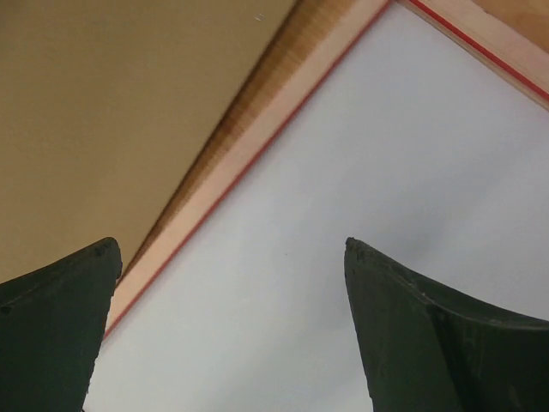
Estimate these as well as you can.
What's the depth to the surface at (434, 24) in inches? Just the number.
Answer: 9.3
From the camera, how far is the surface at (143, 222) in inches? Just the number.
Answer: 11.1
I need the actual distance from the surface at (434, 24) to the surface at (57, 26), not the on-screen one. Report lengths in inches. Just the number.
Answer: 10.6
